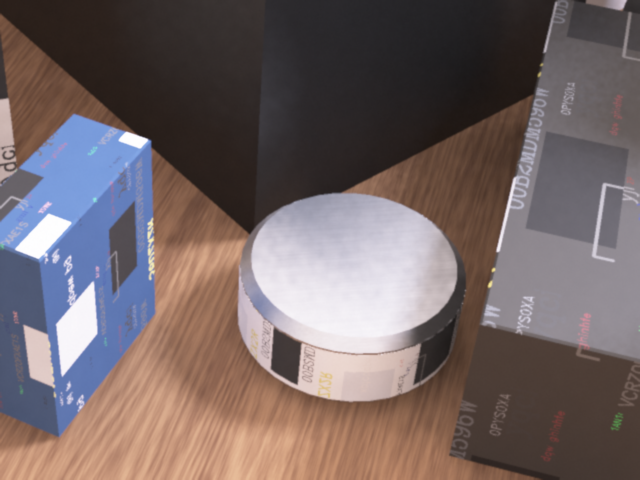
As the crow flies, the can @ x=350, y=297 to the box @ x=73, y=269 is 0.103 m.
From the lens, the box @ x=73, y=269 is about 0.403 m away.
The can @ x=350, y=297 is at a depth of 0.450 m.
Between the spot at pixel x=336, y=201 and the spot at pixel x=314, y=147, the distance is 0.035 m.
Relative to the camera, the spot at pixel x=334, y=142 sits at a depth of 0.520 m.
